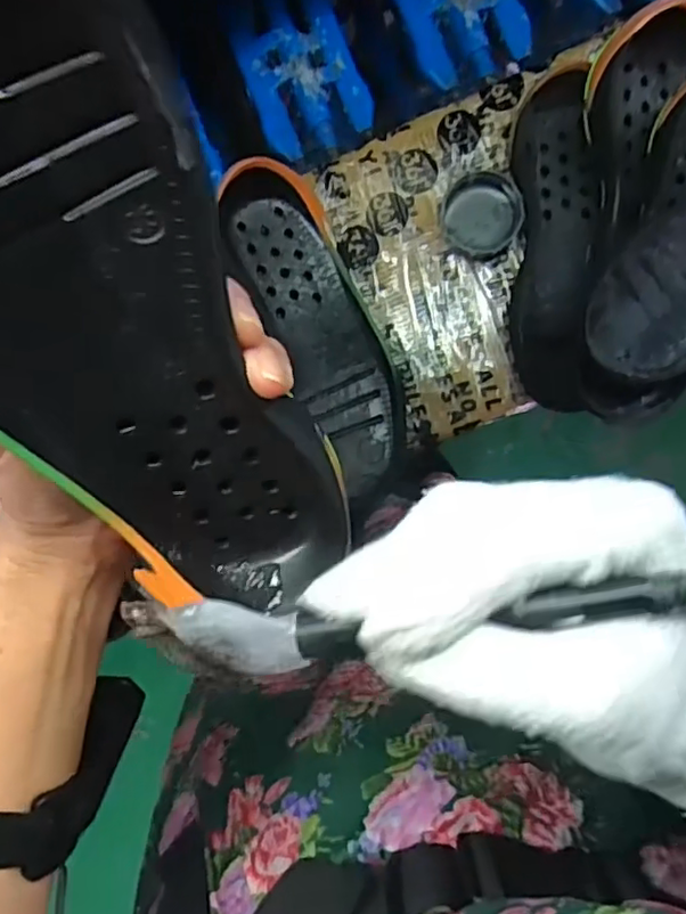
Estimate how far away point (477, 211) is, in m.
0.51
